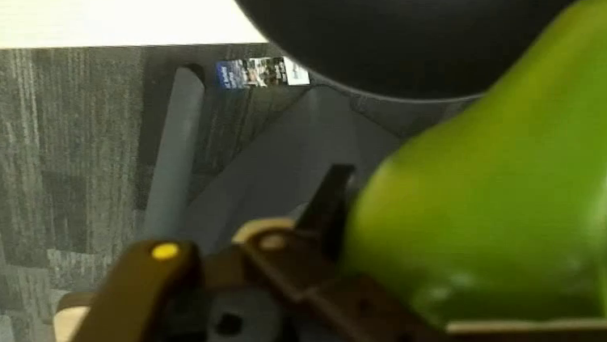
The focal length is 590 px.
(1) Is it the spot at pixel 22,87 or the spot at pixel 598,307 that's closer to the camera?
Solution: spot at pixel 598,307
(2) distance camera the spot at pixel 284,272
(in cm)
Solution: 10.5
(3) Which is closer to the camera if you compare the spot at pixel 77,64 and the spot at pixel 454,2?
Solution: spot at pixel 454,2
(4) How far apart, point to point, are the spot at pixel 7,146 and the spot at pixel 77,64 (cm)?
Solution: 32.7
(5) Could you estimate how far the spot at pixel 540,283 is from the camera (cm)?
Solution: 10.9
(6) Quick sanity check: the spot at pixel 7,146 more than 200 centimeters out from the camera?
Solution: no
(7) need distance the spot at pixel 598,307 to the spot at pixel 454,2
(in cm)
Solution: 21.1
